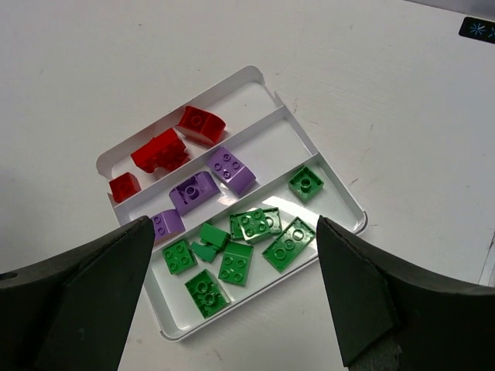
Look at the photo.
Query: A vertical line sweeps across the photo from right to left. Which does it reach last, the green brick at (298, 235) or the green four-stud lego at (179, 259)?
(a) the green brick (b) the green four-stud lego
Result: b
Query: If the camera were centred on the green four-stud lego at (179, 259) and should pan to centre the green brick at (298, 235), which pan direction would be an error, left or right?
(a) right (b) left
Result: b
